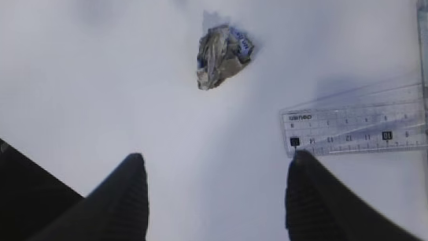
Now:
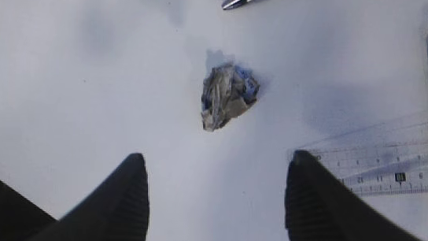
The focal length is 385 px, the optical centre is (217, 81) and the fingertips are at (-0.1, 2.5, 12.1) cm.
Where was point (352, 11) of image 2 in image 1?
out of view
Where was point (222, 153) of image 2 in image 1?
[216, 112]
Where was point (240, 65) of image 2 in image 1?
[236, 27]
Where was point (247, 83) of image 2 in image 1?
[242, 43]
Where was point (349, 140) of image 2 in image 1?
[339, 100]
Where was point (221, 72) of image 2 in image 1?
[217, 32]
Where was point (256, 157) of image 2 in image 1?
[249, 116]
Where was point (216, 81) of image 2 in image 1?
[212, 41]
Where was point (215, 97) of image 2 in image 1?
[210, 56]
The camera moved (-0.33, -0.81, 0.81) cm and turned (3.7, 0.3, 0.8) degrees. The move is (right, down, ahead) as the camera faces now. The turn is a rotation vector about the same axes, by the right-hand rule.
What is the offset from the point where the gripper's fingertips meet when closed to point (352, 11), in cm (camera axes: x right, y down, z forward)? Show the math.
Match in image 1: out of view, so can't triangulate
Depth by eye ≈ 19.3 cm
Right of the camera = (x - centre x) · depth / focal length = (352 - 217) · 19.3 / 385 = 6.8 cm
Down from the camera = (y - centre y) · depth / focal length = (11 - 81) · 19.3 / 385 = -3.5 cm
Offset = (right, down, depth) - fingertips = (6.8, -3.5, 19.3) - (-0.1, 2.5, 12.1) = (6.9, -6.0, 7.2) cm
Between the fingers? no
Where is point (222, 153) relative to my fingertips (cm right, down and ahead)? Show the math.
Match in image 1: (216, 112)
Lens distortion: small
Without the rotation = (216, 112) rotated by (-3.7, -0.3, -0.8) degrees = (215, 137)
Disparity in y = 137 - 153 = -16 px
Pixels from centre = 137 - 81 = 56 px
Depth = (focal length · move down - pixels from centre · move ahead) / disparity = (385 · (-0.81) - 56 · 0.81) / (-16) = (-311.85 - 45.36) / (-16) = -357.21 / (-16) = 22.3 cm
Right of the camera = (x - centre x) · depth / focal length = (222 - 217) · 22.3 / 385 = 0.3 cm
Down from the camera = (y - centre y) · depth / focal length = (153 - 81) · 22.3 / 385 = 4.2 cm
Offset = (right, down, depth) - fingertips = (0.3, 4.2, 22.3) - (-0.1, 2.5, 12.1) = (0.4, 1.7, 10.2) cm
Between the fingers? no
